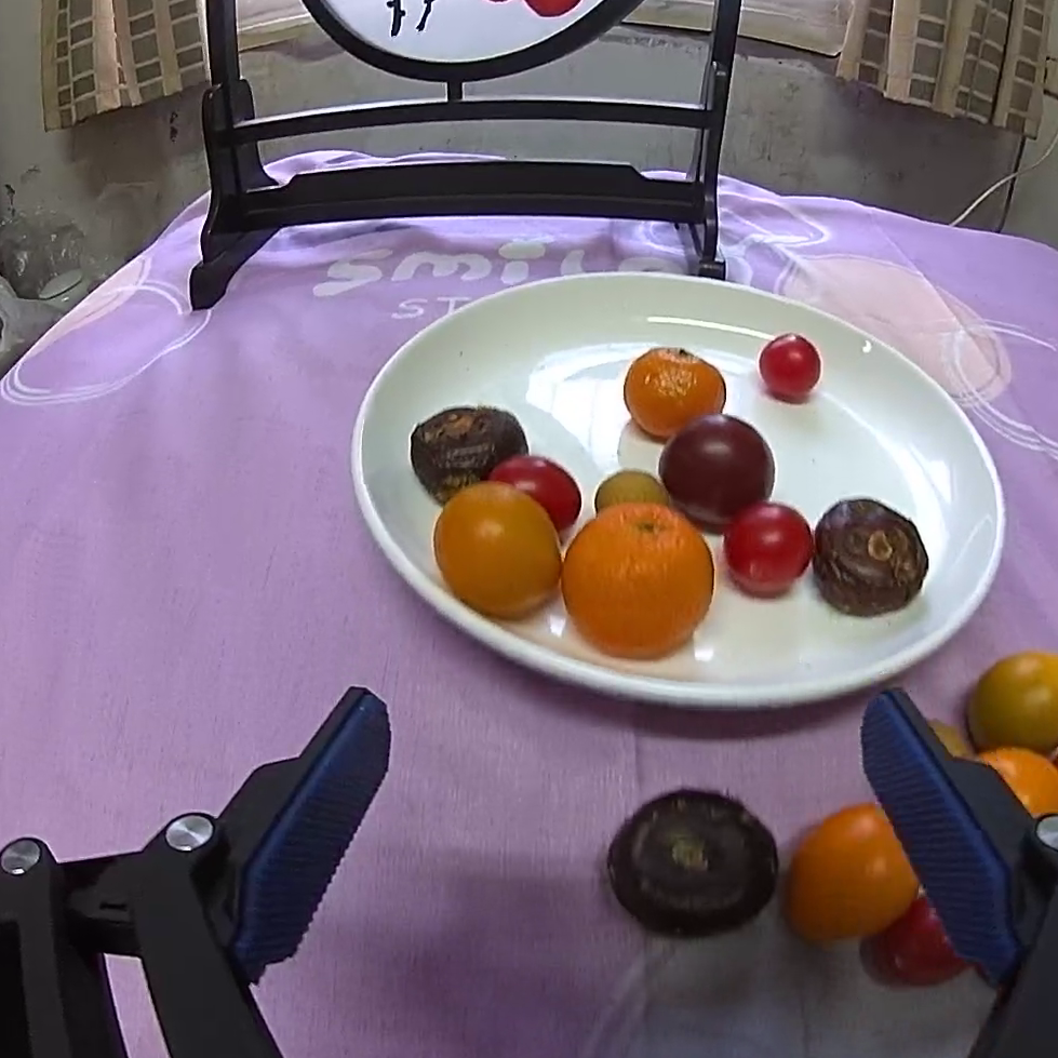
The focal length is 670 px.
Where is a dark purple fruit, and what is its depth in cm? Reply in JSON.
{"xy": [718, 470], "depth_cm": 22.5}
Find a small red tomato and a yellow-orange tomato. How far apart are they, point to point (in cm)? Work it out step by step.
Small red tomato: pixel (788, 365), depth ≈ 30.1 cm
Yellow-orange tomato: pixel (496, 549), depth ≈ 18.3 cm
Offset across the image ≈ 13.9 cm
Depth offset = 30.1 - 18.3 = 11.8 cm
Straight-line distance = √(offset across the image² + depth offset²) = √(13.9² + 11.8²) = 18.2 cm
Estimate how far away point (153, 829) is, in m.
0.15
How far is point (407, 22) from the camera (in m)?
0.33
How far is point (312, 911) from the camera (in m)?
0.07
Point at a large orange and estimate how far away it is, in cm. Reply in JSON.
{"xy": [637, 578], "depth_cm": 18.2}
